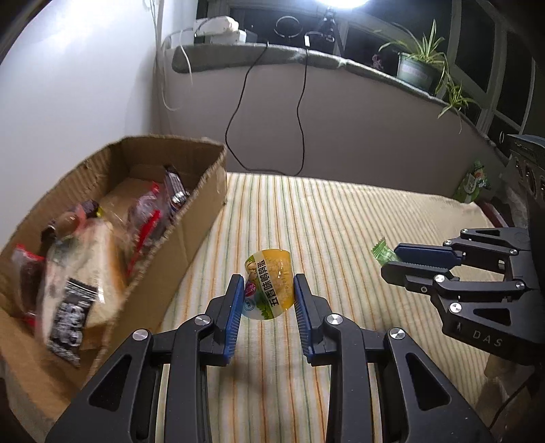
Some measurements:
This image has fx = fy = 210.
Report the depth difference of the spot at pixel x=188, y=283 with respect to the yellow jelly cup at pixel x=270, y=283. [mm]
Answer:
39 mm more distance.
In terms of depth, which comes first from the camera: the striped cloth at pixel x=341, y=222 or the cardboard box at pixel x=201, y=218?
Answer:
Closer: the cardboard box
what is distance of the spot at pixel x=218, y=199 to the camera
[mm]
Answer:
Looks like 195 mm.
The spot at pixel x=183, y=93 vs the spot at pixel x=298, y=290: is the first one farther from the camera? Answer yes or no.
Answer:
yes
